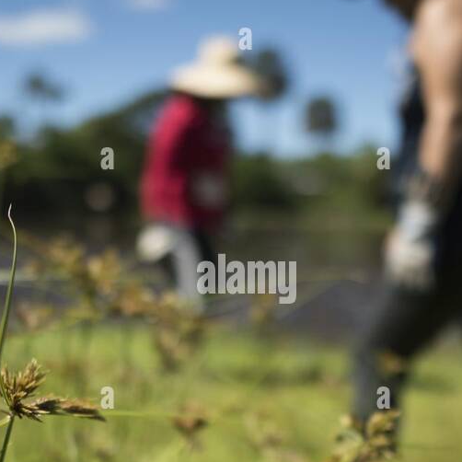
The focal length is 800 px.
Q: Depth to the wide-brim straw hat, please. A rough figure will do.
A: Approximately 365 cm.
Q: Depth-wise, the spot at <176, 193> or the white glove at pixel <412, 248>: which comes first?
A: The white glove at pixel <412, 248>.
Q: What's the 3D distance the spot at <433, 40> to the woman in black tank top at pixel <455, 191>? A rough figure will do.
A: Approximately 38 cm.
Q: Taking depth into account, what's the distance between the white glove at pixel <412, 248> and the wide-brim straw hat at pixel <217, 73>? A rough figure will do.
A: Approximately 197 cm.
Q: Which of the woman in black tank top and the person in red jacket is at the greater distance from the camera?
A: The person in red jacket.
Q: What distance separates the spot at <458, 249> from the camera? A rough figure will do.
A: Approximately 205 cm.
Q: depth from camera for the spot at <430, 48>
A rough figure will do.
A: Approximately 200 cm.
